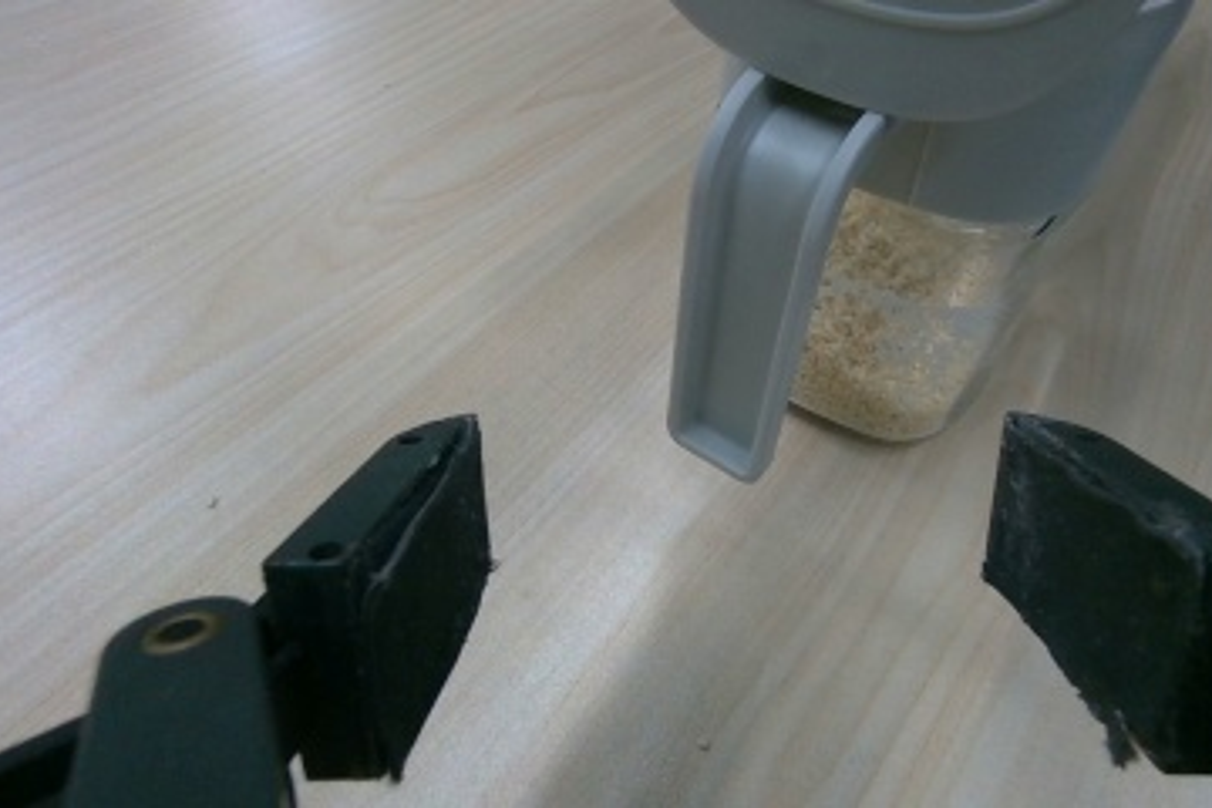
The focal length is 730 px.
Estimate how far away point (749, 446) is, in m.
0.139
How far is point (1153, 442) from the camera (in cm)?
18.5
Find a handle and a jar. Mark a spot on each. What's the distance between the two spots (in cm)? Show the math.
Handle: at (789, 146), depth ≈ 10.6 cm
Jar: at (924, 277), depth ≈ 14.0 cm
Offset across the image ≈ 3.4 cm
Depth offset = 14.0 − 10.6 = 3.4 cm
Distance = √(offset across the image² + depth offset²) = √(3.4² + 3.4²) = 4.8 cm
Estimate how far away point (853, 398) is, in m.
0.169
